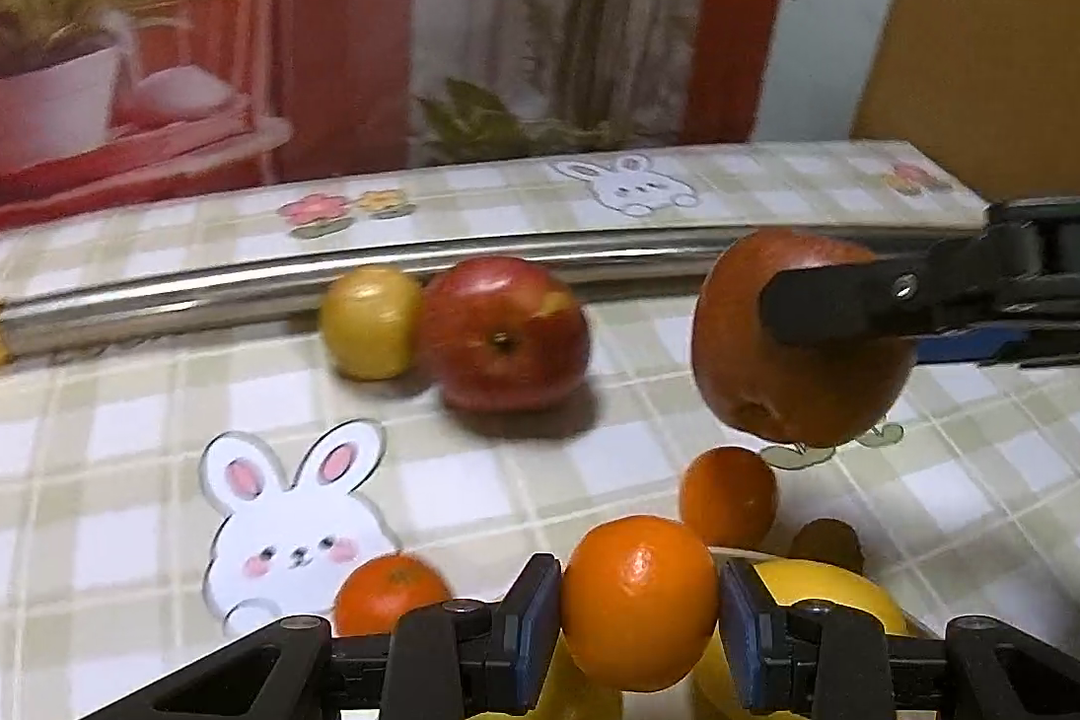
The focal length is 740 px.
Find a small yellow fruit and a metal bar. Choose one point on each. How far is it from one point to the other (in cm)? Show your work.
Small yellow fruit: at (370, 321), depth ≈ 27.3 cm
Metal bar: at (187, 293), depth ≈ 28.6 cm
Offset across the image ≈ 10.1 cm
Depth offset = 28.6 − 27.3 = 1.3 cm
Straight-line distance = √(offset across the image² + depth offset²) = √(10.1² + 1.3²) = 10.2 cm
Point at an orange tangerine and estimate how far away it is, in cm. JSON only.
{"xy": [638, 605], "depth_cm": 13.3}
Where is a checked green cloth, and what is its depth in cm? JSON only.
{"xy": [108, 441], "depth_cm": 24.2}
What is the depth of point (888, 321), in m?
0.140
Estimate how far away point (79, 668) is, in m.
0.174
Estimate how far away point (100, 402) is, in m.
0.255
